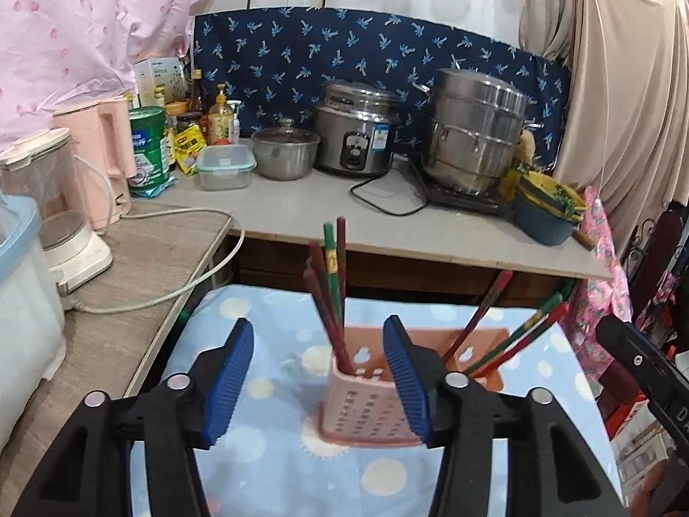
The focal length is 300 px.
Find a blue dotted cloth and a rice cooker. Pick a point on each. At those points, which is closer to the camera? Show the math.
Blue dotted cloth: at (286, 495), depth ≈ 23.0 cm
Rice cooker: at (358, 120), depth ≈ 73.8 cm
Compare the depths: 23.0 < 73.8
Answer: blue dotted cloth
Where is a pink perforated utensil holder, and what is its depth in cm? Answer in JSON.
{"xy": [360, 409], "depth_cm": 24.0}
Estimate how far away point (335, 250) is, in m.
0.23
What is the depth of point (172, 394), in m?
0.07
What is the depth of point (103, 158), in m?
0.43
